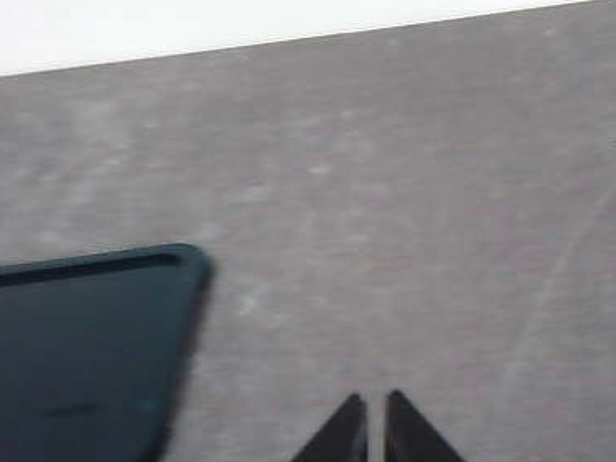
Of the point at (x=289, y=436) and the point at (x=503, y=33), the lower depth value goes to the point at (x=289, y=436).
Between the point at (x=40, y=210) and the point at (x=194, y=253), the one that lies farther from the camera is the point at (x=40, y=210).
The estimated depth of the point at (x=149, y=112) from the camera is 0.601 m.
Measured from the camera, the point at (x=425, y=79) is 0.565 m away.
